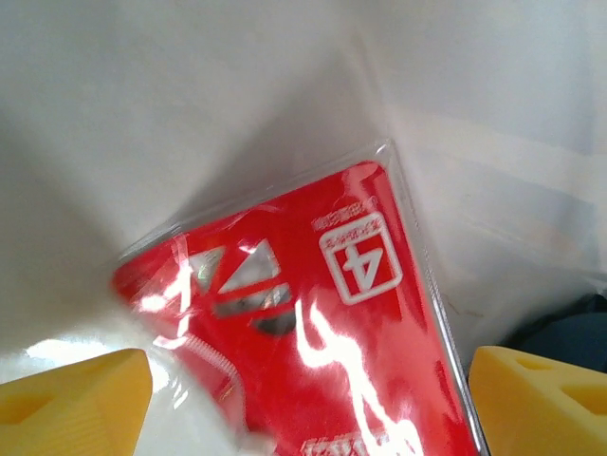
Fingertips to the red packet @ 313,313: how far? 0.015 m away.
